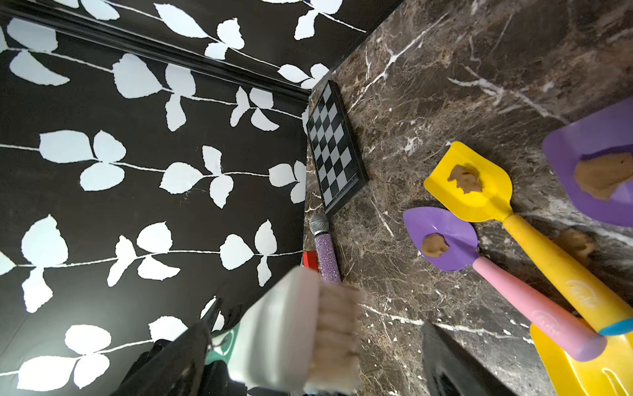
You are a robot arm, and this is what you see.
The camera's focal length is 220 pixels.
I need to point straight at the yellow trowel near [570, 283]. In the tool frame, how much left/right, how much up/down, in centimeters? right 20.1cm / down 4.2cm
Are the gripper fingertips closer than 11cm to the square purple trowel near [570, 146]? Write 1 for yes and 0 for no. 0
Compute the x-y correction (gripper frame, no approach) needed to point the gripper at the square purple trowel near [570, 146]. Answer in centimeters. right 21.7cm / up 4.5cm
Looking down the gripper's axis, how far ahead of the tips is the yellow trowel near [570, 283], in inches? approximately 2.7in
